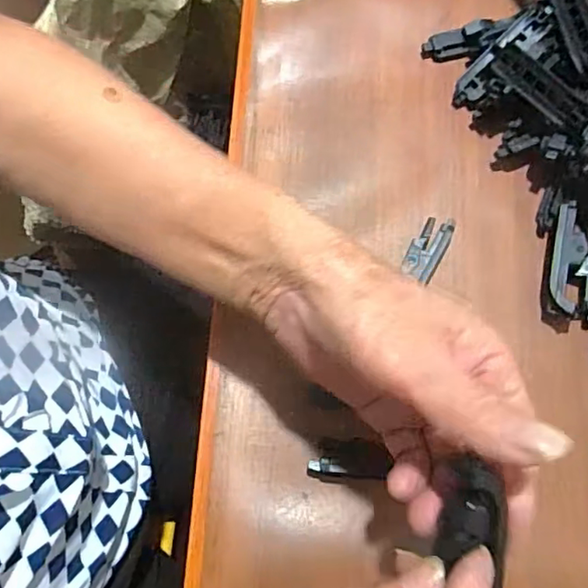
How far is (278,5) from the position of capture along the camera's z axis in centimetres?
40.1

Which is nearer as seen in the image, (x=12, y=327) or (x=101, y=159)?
(x=101, y=159)

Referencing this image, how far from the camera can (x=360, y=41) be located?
0.387 m

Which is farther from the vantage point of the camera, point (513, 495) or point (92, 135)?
point (92, 135)

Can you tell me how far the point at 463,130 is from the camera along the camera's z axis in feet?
1.215

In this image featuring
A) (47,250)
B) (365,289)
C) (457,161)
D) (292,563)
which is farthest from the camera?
(47,250)

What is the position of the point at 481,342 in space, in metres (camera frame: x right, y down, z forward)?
(0.071, 0.018, 0.214)

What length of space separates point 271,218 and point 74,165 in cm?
10.0

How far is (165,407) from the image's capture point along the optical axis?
0.497 metres

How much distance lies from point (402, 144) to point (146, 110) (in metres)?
0.174

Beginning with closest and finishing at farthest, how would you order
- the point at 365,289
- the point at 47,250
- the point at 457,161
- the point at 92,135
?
the point at 365,289, the point at 92,135, the point at 457,161, the point at 47,250

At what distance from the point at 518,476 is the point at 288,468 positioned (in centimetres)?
13.3

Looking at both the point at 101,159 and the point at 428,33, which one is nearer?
the point at 101,159

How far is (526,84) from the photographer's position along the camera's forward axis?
1.129 feet

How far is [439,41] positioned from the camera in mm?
380

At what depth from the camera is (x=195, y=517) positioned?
0.300 metres

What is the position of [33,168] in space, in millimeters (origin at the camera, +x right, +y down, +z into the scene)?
(-125, -60, 267)

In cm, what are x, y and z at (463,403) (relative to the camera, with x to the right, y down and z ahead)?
(5.8, 3.7, 19.1)

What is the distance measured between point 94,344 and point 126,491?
0.105m

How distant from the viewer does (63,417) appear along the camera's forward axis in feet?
1.005

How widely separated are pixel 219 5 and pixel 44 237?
333 millimetres

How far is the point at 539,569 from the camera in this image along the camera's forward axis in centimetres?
30.9

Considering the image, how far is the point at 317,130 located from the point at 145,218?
6.07 inches
